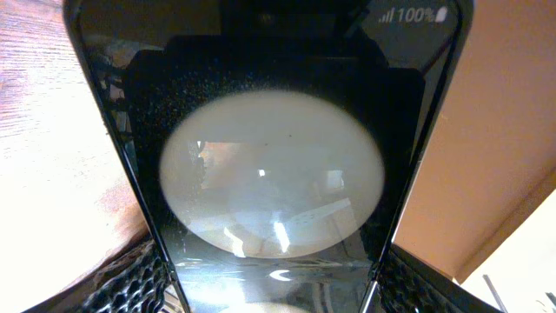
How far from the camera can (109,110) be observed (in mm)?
64

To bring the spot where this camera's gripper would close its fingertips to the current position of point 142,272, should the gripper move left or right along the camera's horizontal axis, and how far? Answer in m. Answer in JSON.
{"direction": "left", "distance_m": 0.036}

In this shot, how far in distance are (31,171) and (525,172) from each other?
3.365ft

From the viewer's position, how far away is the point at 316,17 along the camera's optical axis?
0.181 ft

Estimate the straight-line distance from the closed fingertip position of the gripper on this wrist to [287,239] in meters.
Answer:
0.013

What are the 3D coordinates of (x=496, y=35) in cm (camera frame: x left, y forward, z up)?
(-54.5, 69.9, 30.6)

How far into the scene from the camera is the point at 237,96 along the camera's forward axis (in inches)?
2.50

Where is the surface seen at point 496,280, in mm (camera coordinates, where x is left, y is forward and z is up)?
(-1935, 2482, -1095)

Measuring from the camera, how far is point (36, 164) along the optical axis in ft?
0.683

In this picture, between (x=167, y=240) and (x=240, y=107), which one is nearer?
(x=240, y=107)

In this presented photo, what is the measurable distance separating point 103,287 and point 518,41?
3.101ft

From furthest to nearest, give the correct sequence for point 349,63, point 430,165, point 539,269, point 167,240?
point 539,269
point 430,165
point 167,240
point 349,63

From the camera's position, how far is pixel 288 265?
0.092 m

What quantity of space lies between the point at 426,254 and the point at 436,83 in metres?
1.024

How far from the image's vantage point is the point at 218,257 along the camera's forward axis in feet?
0.293

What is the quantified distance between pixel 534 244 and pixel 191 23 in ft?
10.357

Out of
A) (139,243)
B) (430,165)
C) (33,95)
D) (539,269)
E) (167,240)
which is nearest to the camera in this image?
(167,240)

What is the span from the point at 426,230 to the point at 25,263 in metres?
0.960

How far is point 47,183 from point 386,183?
26.3 centimetres

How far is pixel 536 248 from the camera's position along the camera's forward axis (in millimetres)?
2289

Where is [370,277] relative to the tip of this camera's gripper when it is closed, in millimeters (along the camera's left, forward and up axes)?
(-32, 1, -7)

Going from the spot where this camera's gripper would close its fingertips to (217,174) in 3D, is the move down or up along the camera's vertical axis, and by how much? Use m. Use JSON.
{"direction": "up", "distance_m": 0.029}

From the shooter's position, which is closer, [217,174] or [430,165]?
[217,174]

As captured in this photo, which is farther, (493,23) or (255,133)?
(493,23)

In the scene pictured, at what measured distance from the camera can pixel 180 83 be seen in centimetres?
6.2

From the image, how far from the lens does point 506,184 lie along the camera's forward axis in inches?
31.01

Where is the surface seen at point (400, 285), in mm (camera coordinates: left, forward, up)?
(-36, 84, -39)
